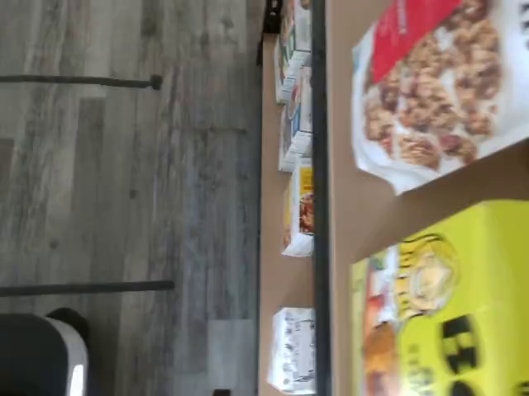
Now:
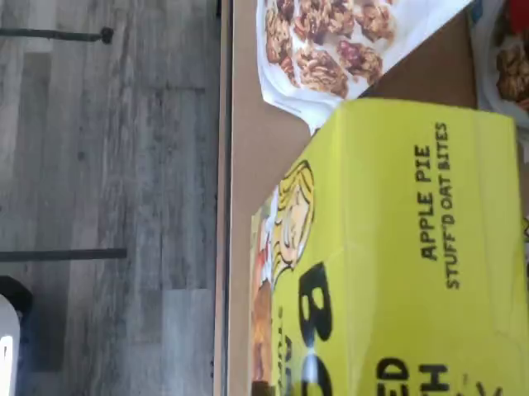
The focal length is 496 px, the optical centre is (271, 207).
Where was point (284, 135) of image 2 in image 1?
[375, 196]
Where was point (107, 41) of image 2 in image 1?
[157, 88]
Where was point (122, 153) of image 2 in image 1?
[170, 191]
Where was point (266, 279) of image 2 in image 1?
[386, 320]
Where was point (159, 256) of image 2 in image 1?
[204, 288]
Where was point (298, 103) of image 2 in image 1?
[390, 171]
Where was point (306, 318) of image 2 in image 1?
[452, 354]
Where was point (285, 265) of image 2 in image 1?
[418, 312]
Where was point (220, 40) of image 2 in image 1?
[259, 86]
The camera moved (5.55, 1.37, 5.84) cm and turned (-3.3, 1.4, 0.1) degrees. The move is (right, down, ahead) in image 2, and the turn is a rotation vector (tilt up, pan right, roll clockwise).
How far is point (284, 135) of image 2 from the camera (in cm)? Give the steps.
In image 1: (375, 196)
Lens distortion: small
Corrected for the turn = (375, 196) rotated by (3.3, -1.4, -0.1) degrees = (363, 167)
Parallax in x = 363 - 284 = 79 px
Pixels from centre = 363 - 271 = 92 px
Depth = (focal length * move right - pixels from centre * move ahead) / parallax = (496 * 5.55 - 92 * 5.84) / 79 = (2752.8 - 537.28) / 79 = 2215.52 / 79 = 28.0 cm
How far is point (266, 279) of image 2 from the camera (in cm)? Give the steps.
In image 1: (386, 320)
Lens distortion: small
Corrected for the turn = (386, 320) rotated by (3.3, -1.4, -0.1) degrees = (372, 290)
Parallax in x = 372 - 266 = 106 px
Pixels from centre = 372 - 271 = 101 px
Depth = (focal length * move right - pixels from centre * move ahead) / parallax = (496 * 5.55 - 101 * 5.84) / 106 = (2752.8 - 589.84) / 106 = 2162.96 / 106 = 20.4 cm
